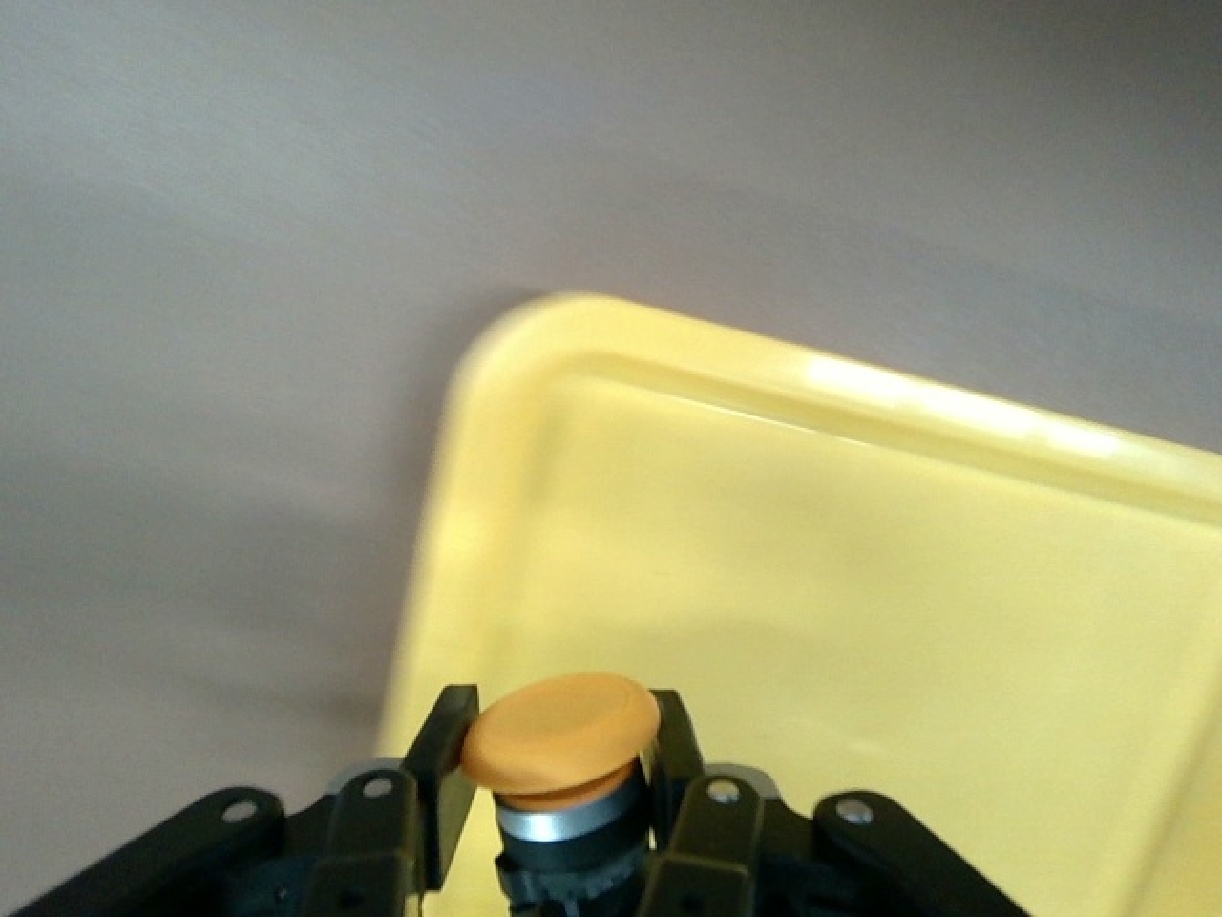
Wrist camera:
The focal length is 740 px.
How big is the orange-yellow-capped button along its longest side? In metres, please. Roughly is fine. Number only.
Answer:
0.04
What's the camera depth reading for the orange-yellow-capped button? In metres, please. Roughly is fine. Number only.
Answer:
0.13
